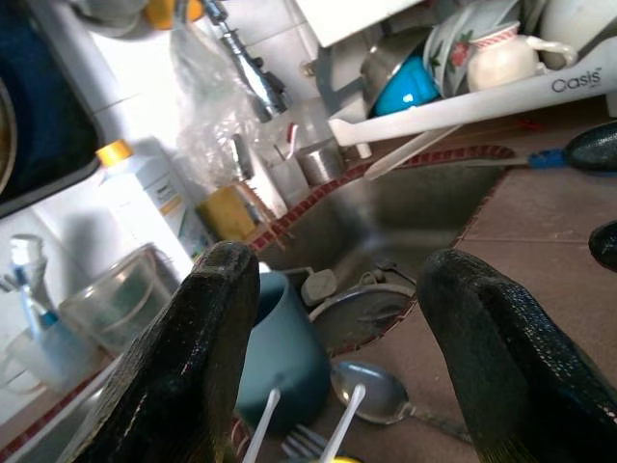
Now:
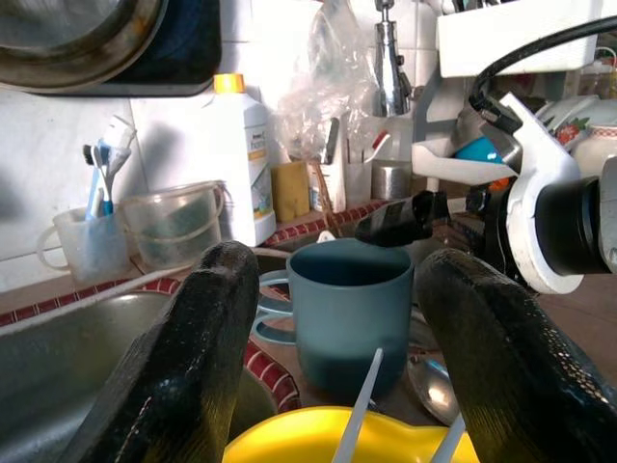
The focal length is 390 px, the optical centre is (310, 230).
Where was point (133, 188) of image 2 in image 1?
[74, 284]
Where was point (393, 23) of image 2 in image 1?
[235, 31]
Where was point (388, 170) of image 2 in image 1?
[315, 154]
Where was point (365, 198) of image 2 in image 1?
[304, 190]
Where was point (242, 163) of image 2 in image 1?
[158, 220]
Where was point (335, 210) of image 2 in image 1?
[277, 216]
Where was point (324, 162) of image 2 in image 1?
[244, 179]
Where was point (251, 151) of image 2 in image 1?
[162, 206]
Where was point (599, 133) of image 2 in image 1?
[480, 46]
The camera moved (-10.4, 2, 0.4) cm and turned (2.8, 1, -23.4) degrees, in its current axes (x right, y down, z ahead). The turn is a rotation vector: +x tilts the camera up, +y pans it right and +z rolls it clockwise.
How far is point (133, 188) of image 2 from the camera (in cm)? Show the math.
Same point in image 1: (74, 284)
Lens distortion: small
Without the rotation = (74, 284) rotated by (-2.8, -1, 23.4) degrees = (58, 203)
Shift in x = 58 - 133 = -75 px
Pixels from centre = 58 - 310 = -252 px
Depth = (focal length × move right - pixels from centre × move ahead) / shift = (390 × (-10.4) - (-252) × 0.4) / (-75) = (-4056 - (-100.8)) / (-75) = -3955.2 / (-75) = 52.7 cm
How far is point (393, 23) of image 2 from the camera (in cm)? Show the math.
Same point in image 1: (235, 31)
Lens distortion: small
Without the rotation = (235, 31) rotated by (-2.8, -1, 23.4) degrees = (310, 39)
Shift in x = 310 - 393 = -83 px
Pixels from centre = 310 - 310 = 0 px
Depth = (focal length × move right - pixels from centre × move ahead) / shift = (390 × (-10.4) - 0 × 0.4) / (-83) = (-4056 - 0) / (-83) = -4056 / (-83) = 48.9 cm
